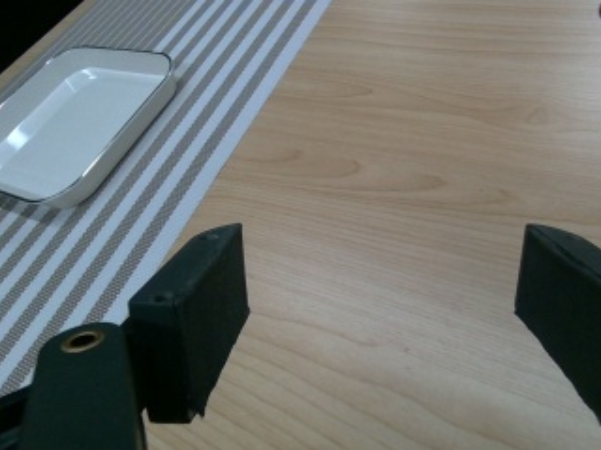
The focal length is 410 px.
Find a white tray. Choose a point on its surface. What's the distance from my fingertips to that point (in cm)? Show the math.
Where the fingertips would meet: pixel (380, 248), depth ≈ 11.2 cm
White tray: pixel (64, 120), depth ≈ 33.8 cm
Ahead = object depth − fingertip depth = 33.8 − 11.2 = 22.6 cm
Right of the fingertips ≈ -24.6 cm
Down from the fingertips ≈ -9.3 cm
Distance = √(ahead² + right² + down²) = √(22.6² + (-24.6)² + (-9.3)²) = 34.7 cm
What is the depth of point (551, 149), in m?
0.217
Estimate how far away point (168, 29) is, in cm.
38.4
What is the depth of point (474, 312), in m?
0.181
